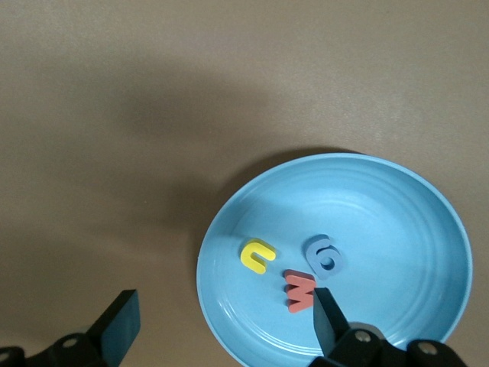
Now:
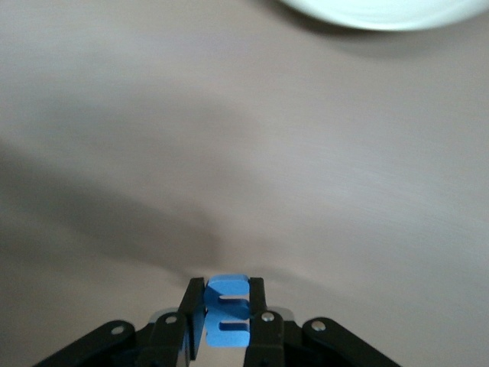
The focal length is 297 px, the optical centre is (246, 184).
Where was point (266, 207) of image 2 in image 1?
out of view
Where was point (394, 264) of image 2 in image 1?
[62, 62]
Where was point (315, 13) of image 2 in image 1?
out of view
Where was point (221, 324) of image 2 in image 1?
moved
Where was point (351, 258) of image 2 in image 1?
[19, 61]
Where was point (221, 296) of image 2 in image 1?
moved
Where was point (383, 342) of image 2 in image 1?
[80, 145]
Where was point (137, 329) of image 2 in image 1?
on the gripper
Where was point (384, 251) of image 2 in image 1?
[48, 49]
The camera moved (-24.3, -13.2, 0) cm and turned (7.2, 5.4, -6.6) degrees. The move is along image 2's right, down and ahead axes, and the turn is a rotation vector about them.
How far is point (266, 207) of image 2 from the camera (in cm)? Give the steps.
Match in image 1: out of view, so can't triangulate
Depth ~ 19.7 cm
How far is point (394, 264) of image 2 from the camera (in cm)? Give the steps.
Match in image 1: (62, 62)
Lens distortion: small
Corrected for the turn = (62, 62) rotated by (-7.2, -5.4, 6.6) degrees = (45, 76)
Shift in x = 45 - 394 = -349 px
Pixels from centre = 45 - 246 = -201 px
Depth = (focal length * move right - pixels from centre * move ahead) / shift = (297 * (-24.3) - (-201) * 0) / (-349) = (-7217.1 - 0) / (-349) = -7217.1 / (-349) = 20.7 cm
